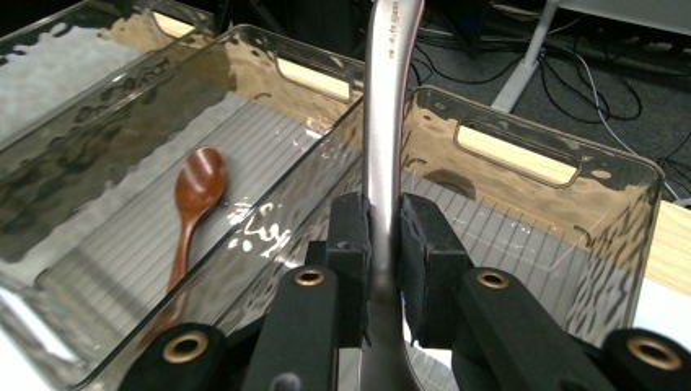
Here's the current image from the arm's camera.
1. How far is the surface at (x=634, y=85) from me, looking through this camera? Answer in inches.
About 54 in from the camera.
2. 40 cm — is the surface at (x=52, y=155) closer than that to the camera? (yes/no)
Yes.
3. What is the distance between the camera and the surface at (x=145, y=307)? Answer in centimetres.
It's roughly 24 cm from the lens.
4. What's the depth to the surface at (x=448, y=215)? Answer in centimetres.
It's roughly 27 cm from the lens.
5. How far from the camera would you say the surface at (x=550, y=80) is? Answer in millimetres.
Estimated at 1419 mm.
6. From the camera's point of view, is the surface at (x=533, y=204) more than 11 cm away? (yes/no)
Yes.
